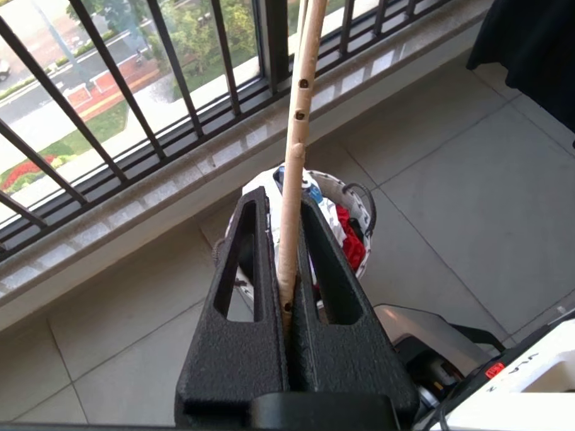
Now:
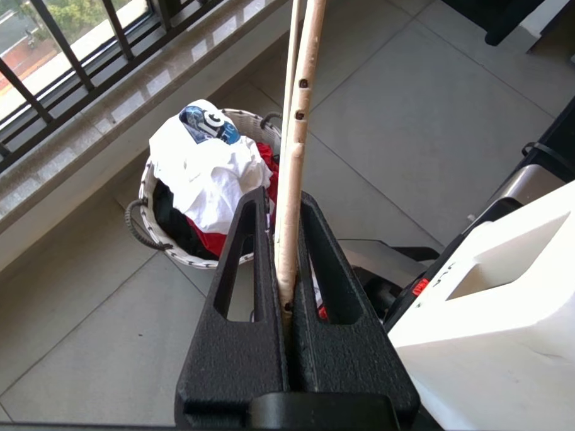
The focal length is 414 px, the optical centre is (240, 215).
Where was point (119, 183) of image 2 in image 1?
[207, 215]
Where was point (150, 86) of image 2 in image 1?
[249, 138]
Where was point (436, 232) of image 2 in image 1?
[502, 318]
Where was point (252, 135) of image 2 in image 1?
[332, 197]
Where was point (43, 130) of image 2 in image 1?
[156, 165]
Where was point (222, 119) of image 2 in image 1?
[309, 181]
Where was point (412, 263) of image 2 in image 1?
[468, 343]
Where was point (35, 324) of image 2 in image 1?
[114, 325]
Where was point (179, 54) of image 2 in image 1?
[279, 114]
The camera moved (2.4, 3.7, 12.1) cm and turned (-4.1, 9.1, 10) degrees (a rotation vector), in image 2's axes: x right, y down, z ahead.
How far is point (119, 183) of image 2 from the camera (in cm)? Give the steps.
Match in image 1: (207, 215)
Lens distortion: small
Corrected for the turn = (207, 215) rotated by (4.1, -9.1, -10) degrees = (137, 197)
Shift in x = 137 − 119 = 18 px
Pixels from centre = 137 − 240 = -103 px
Depth = (focal length × move right − pixels from centre × move ahead) / shift = (414 × 2.4 − (-103) × 12.1) / 18 = (993.6 − (-1246.3)) / 18 = 2239.9 / 18 = 124.4 cm
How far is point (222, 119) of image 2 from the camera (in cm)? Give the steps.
Match in image 1: (309, 181)
Lens distortion: small
Corrected for the turn = (309, 181) rotated by (4.1, -9.1, -10) degrees = (234, 146)
Shift in y = 146 − 119 = 27 px
Pixels from centre = 146 − 215 = -69 px
Depth = (focal length × move down − pixels from centre × move ahead) / shift = (414 × 3.7 − (-69) × 12.1) / 27 = (1531.8 − (-834.9)) / 27 = 2366.7 / 27 = 87.7 cm
